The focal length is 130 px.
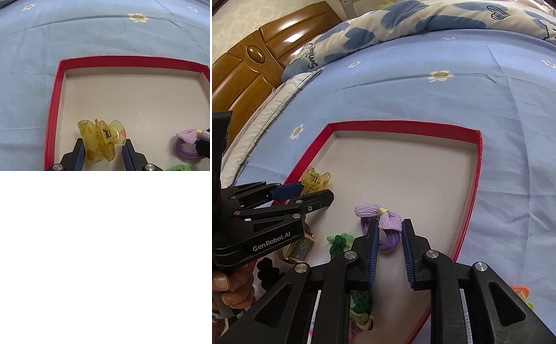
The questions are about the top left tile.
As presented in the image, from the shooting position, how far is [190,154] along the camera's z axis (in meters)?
0.10

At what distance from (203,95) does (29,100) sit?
0.24m

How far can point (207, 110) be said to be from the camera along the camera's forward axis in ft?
0.47

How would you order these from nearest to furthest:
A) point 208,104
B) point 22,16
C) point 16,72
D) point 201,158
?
point 201,158
point 208,104
point 16,72
point 22,16

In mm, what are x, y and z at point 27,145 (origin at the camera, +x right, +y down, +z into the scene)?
(-86, 61, 115)

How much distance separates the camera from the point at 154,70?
0.17 m

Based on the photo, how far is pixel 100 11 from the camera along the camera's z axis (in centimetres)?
27.6

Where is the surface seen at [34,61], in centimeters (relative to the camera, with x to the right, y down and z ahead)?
(-10.8, -4.1, 18.5)

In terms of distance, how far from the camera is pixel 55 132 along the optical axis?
0.11 meters

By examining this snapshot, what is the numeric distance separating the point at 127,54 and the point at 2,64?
219 millimetres

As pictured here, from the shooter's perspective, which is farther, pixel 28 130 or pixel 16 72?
pixel 16 72

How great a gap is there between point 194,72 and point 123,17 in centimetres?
17.9

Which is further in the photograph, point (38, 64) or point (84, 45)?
point (84, 45)

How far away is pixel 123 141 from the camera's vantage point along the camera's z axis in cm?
11.0

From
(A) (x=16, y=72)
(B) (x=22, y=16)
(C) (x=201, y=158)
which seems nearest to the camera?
(C) (x=201, y=158)

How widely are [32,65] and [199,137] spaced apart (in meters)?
0.24

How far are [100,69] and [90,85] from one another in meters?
0.02

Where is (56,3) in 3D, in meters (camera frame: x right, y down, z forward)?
(-0.141, -0.252, 0.323)

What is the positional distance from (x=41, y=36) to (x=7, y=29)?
153mm

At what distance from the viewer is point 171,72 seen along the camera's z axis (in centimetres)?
17.0

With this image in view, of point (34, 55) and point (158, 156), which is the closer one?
point (158, 156)

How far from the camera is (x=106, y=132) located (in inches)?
4.16

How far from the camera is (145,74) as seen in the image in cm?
16.8
